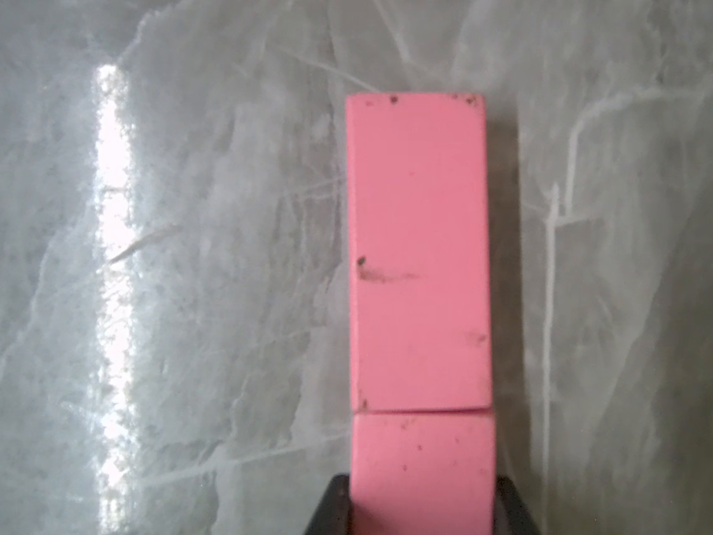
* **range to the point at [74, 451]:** 10.8 cm.
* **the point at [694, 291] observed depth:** 9.3 cm.
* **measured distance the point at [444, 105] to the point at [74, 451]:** 10.8 cm.
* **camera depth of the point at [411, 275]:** 8.5 cm.
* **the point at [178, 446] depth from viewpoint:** 10.6 cm.
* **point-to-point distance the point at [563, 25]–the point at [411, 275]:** 6.9 cm.
